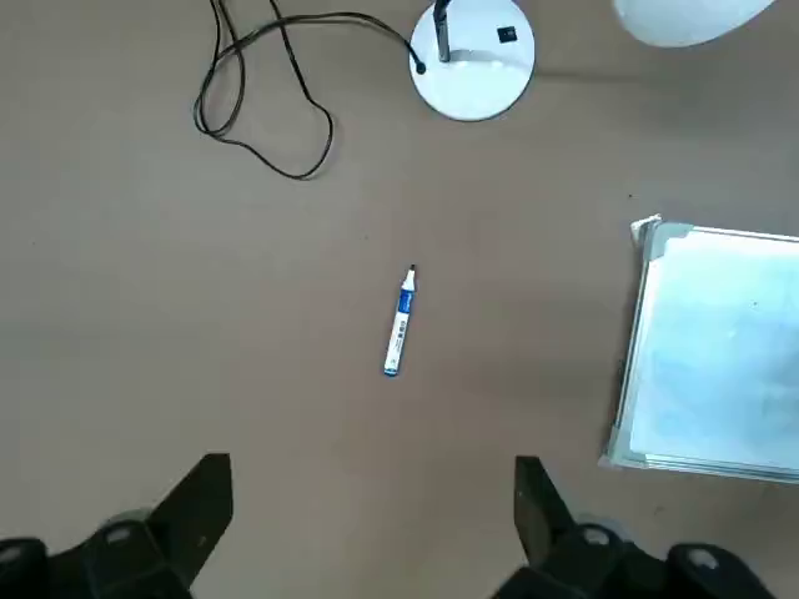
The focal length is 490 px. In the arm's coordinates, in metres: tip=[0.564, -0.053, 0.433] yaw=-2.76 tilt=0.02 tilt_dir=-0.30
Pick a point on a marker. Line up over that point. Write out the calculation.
Marker: at (408, 287)
Where the gripper would land: (406, 309)
Offset right in the image ≈ 0.003 m
Offset up in the image ≈ 0.026 m
Image right, in the arm's axes = (cos(yaw), sin(yaw)) = (cos(-2.76), sin(-2.76)) = (-0.928, -0.372)
Image up, in the arm's axes = (-sin(yaw), cos(yaw)) = (0.372, -0.928)
Move = offset right * image right + offset up * image up = 0.003 * (-0.928, -0.372) + 0.026 * (0.372, -0.928) = (0.007, -0.025) m
New position = tip + move = (0.564, -0.053) + (0.007, -0.025) = (0.571, -0.078) m
Length of the move = sqrt(0.007^2 + (-0.025)^2) = 0.026 m
Lined up before moving (within 0.02 m)? 0.026 >= 0.02, so no
